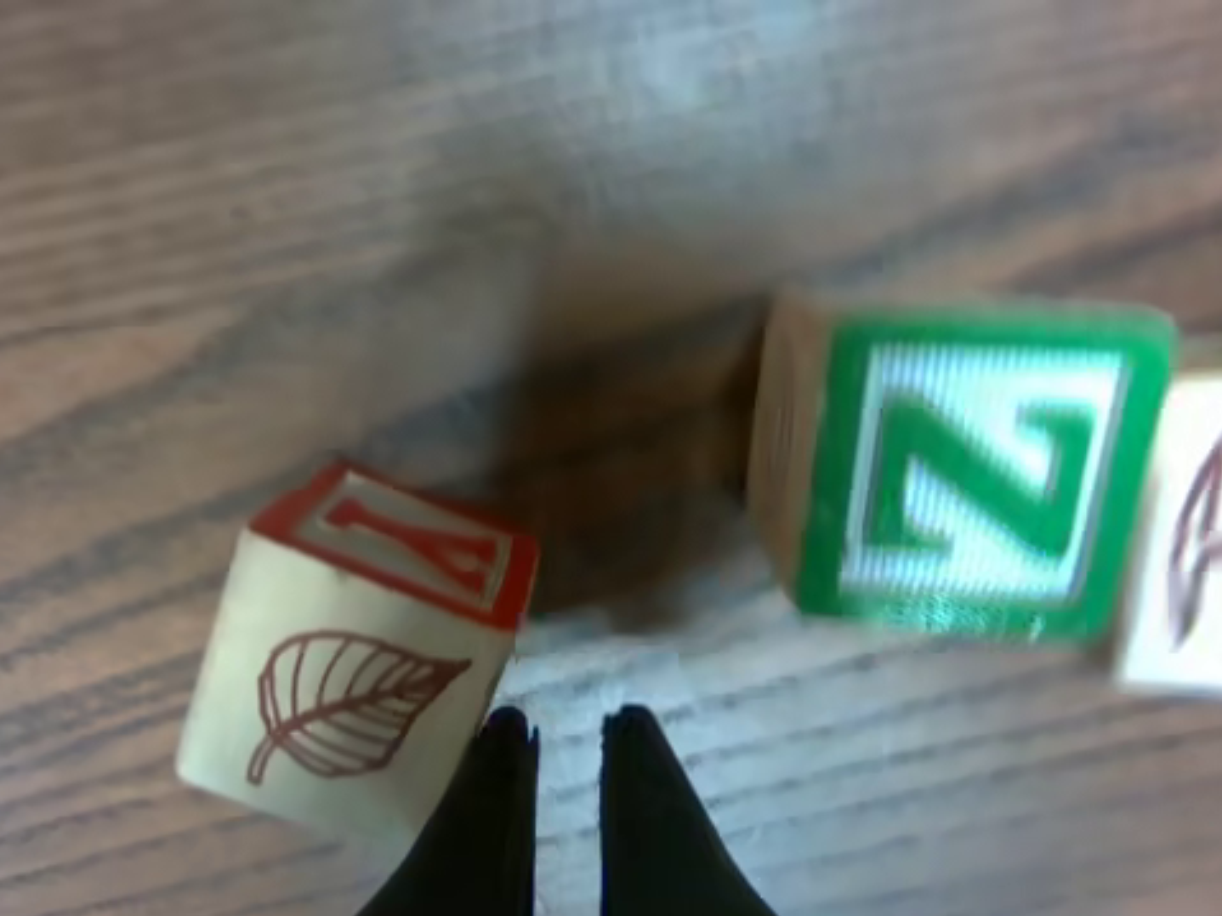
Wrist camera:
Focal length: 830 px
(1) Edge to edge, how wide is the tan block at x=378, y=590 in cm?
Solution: roughly 2.9 cm
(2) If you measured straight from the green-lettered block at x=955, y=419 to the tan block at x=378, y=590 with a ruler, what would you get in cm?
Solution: They're about 5.6 cm apart.
